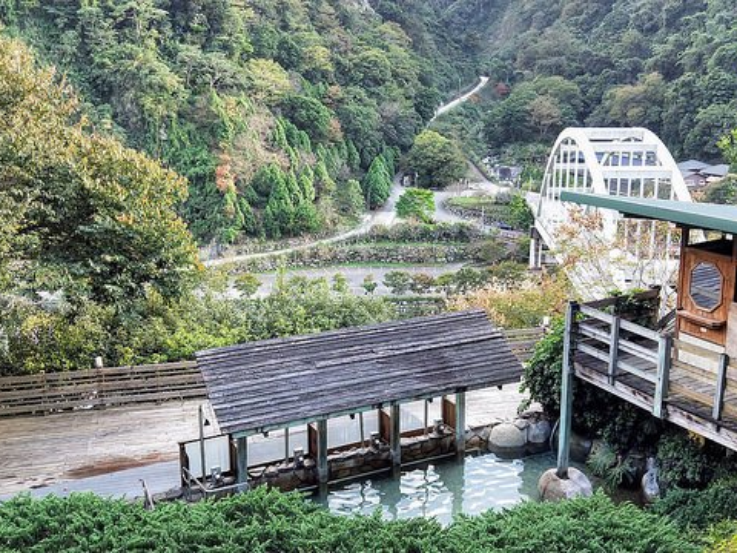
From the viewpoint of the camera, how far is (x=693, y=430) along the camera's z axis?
762 cm

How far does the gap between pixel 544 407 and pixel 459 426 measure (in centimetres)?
143

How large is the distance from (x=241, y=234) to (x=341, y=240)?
6.40m

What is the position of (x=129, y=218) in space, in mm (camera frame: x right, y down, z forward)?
(-3949, -952, 11819)

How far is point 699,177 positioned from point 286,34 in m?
30.8

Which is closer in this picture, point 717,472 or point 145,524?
point 145,524

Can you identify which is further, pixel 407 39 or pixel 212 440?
pixel 407 39

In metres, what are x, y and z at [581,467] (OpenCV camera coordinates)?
(2.91, 2.62, 9.83)

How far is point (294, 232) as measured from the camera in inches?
1801

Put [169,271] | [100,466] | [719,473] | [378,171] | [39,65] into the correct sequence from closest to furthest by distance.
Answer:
[719,473]
[100,466]
[169,271]
[39,65]
[378,171]

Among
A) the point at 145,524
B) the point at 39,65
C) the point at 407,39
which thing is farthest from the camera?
the point at 407,39

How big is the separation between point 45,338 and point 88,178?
9.29 feet

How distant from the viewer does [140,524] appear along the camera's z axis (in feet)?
18.0

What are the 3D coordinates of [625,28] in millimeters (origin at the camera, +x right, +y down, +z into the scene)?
(24419, -23545, 68159)

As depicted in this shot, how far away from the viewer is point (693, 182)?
46.6 m

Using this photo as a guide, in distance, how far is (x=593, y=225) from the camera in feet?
59.2

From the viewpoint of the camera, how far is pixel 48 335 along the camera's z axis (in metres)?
12.2

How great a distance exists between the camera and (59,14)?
42.5 m

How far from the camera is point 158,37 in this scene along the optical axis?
44199 millimetres

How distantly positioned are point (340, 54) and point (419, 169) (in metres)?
11.4

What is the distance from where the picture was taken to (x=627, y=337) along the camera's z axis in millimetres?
9796

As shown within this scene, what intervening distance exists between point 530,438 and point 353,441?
2.60m

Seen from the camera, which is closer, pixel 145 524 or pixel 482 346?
pixel 145 524
